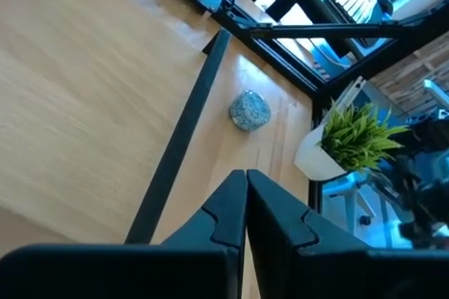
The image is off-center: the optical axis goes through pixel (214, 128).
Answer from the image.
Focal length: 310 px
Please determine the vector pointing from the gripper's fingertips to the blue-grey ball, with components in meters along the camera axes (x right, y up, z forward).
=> (0.043, 0.048, 0.372)
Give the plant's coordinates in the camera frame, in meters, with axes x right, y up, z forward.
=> (0.212, -0.022, 0.464)
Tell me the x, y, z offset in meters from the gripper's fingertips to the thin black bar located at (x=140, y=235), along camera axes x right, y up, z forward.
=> (-0.045, -0.031, 0.037)
